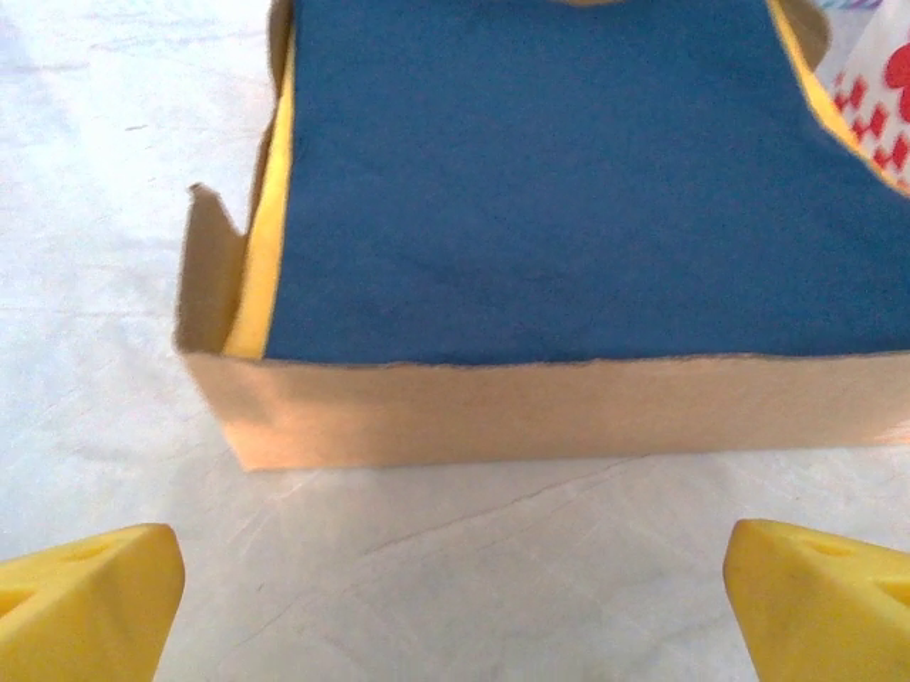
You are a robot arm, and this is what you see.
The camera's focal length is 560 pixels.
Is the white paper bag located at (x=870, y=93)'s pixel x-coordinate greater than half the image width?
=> yes
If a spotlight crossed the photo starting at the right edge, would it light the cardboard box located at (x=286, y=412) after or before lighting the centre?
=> after
